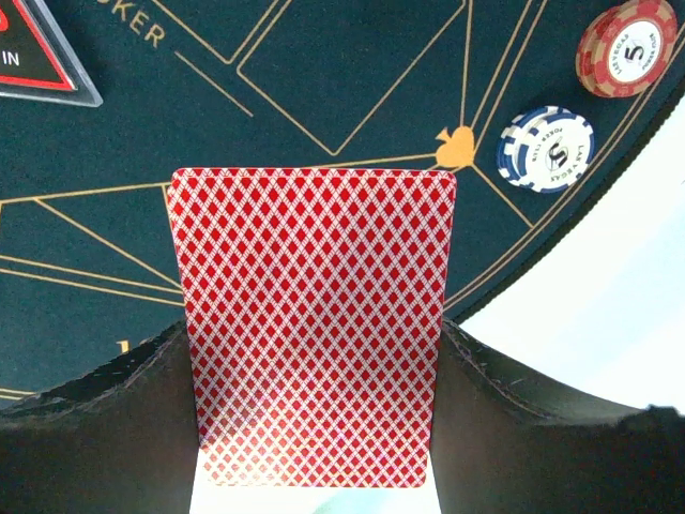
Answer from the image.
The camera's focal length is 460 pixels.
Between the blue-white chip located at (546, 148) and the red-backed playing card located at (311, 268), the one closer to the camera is the red-backed playing card.
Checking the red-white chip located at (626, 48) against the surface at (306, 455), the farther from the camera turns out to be the red-white chip located at (626, 48).
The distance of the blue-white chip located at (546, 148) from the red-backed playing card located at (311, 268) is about 174 mm.
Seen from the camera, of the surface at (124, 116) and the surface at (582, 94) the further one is the surface at (582, 94).
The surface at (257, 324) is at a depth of 111 mm.
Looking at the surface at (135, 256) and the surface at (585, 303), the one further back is the surface at (585, 303).
